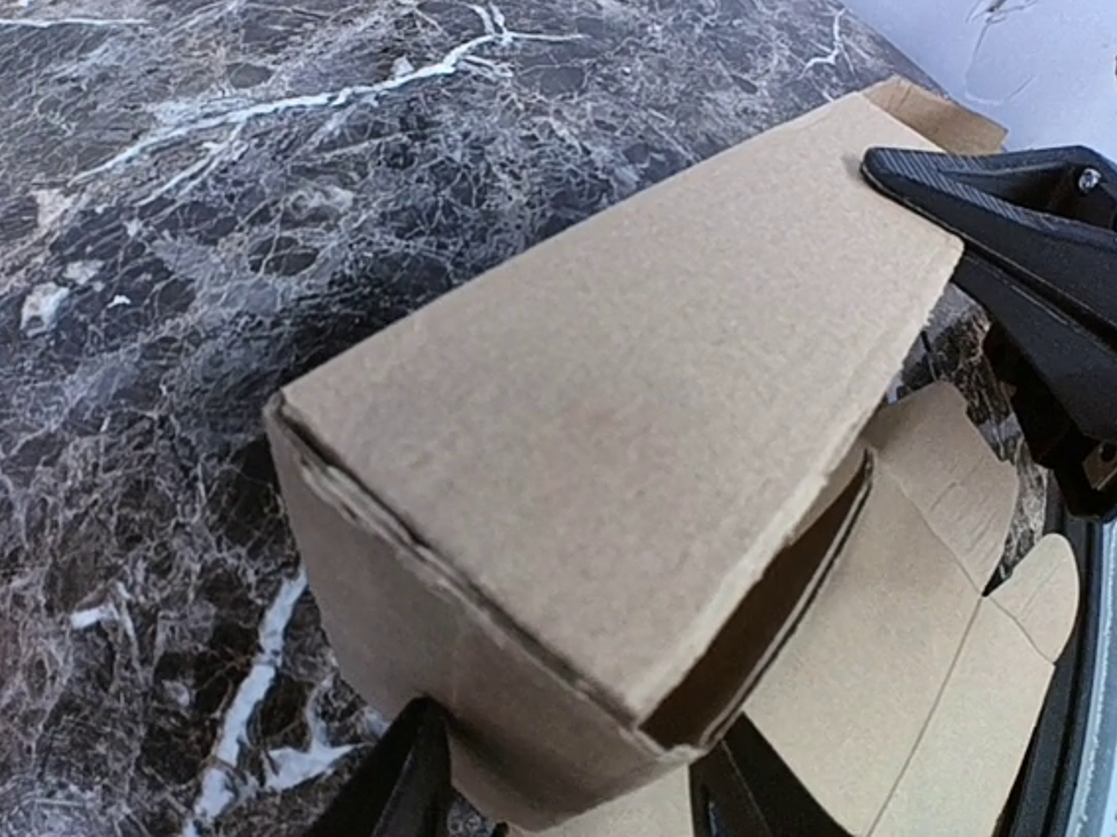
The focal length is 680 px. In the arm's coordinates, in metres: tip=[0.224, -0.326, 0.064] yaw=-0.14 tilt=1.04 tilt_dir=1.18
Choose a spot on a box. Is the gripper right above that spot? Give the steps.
Box: at (552, 483)
Going straight down, the gripper lands at: (478, 734)
Offset right in the picture ≈ -0.020 m (as if seen from straight overhead; perspective puts the point's pixel right of the landing spot)
Offset up in the picture ≈ 0.020 m
Picture right, in the arm's axes = (cos(yaw), sin(yaw)) = (cos(-0.14), sin(-0.14)) = (0.990, -0.140)
Picture up, in the arm's axes = (-sin(yaw), cos(yaw)) = (0.140, 0.990)
Move = offset right × picture right + offset up × picture up = -0.020 × (0.990, -0.140) + 0.020 × (0.140, 0.990) = (-0.017, 0.023) m
Goal = tip + move = (0.224, -0.326) + (-0.017, 0.023) = (0.207, -0.303) m
Distance to move = √((-0.017)² + 0.023²) = 0.029 m
Lined up (within 0.02 m)? 0.029 ≥ 0.02, so no
